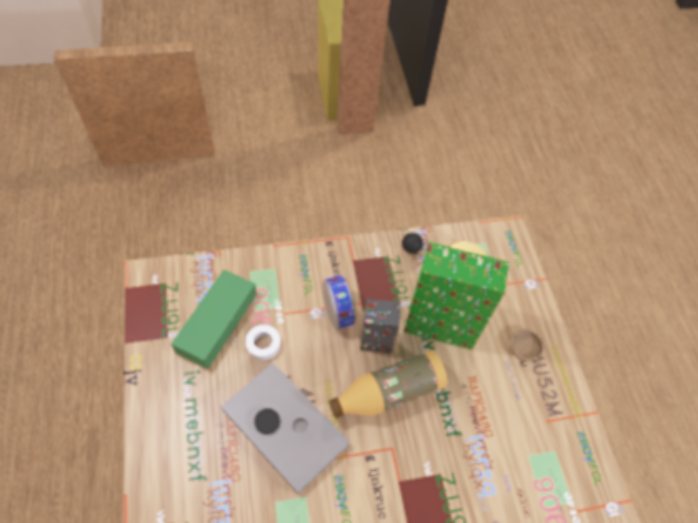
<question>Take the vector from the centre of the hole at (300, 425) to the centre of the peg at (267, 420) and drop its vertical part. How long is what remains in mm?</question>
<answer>about 49 mm</answer>
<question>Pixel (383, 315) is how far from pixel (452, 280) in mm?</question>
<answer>about 127 mm</answer>
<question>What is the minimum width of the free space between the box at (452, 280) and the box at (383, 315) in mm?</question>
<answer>about 17 mm</answer>
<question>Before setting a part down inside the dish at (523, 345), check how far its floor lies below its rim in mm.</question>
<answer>about 9 mm</answer>
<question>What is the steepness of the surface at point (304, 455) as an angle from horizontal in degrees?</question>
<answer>about 0 deg</answer>
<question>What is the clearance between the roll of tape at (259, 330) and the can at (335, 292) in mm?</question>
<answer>about 89 mm</answer>
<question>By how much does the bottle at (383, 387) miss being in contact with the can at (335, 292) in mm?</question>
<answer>about 86 mm</answer>
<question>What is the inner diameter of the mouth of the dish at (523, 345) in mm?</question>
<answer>about 52 mm</answer>
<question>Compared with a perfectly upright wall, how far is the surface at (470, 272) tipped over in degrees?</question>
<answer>about 90 deg</answer>
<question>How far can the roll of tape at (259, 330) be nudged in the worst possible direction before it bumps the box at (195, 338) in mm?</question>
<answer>about 30 mm</answer>
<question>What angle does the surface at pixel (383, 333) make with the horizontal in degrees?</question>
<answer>about 90 deg</answer>
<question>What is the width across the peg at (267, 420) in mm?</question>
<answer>about 39 mm</answer>
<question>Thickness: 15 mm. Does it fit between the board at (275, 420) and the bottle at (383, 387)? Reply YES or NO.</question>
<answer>NO</answer>
